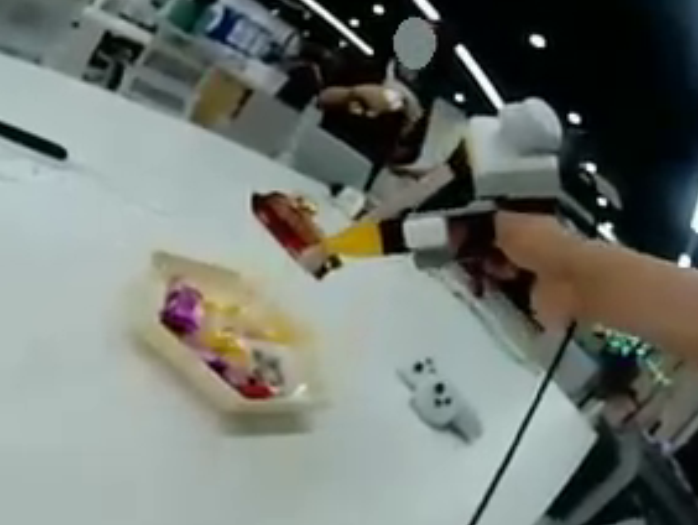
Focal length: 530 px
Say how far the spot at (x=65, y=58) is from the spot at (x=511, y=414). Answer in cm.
Approximately 272.8 cm.
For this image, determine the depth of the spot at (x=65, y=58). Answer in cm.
Close to 242.1 cm.
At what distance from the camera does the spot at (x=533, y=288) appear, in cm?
About 38.2 cm.
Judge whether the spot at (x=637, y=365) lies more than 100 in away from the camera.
Yes
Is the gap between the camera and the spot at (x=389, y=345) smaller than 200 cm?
Yes
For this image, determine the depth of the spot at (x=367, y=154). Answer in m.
It's 2.016 m away.
